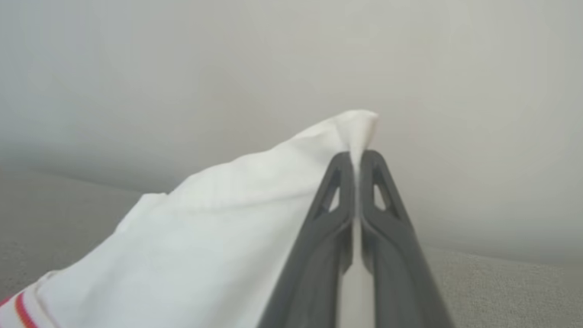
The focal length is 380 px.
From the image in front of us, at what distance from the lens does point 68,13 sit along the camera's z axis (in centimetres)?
50.2

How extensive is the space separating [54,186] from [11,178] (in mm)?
63

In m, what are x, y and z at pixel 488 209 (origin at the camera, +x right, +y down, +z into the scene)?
(0.257, 0.060, 0.452)

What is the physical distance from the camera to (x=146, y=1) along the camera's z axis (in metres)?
0.453

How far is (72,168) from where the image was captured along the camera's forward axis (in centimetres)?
68.4

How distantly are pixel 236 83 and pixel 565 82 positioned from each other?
1.215 ft

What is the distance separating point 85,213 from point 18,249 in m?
0.066

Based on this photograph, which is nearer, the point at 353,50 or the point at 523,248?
the point at 353,50

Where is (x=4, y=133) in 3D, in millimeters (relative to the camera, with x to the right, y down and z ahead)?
(-455, -50, 689)

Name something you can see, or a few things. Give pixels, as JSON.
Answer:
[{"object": "white sleeve", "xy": [239, 246]}]

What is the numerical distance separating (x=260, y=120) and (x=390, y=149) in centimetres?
17.0

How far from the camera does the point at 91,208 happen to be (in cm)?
46.1

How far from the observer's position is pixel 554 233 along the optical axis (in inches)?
17.20

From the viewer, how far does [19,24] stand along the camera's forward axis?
0.540 m

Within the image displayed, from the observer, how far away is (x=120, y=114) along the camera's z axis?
0.572 m

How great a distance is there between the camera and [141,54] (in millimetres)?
498

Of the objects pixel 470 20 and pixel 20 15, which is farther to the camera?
pixel 20 15

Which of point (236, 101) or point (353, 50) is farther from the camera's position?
point (236, 101)
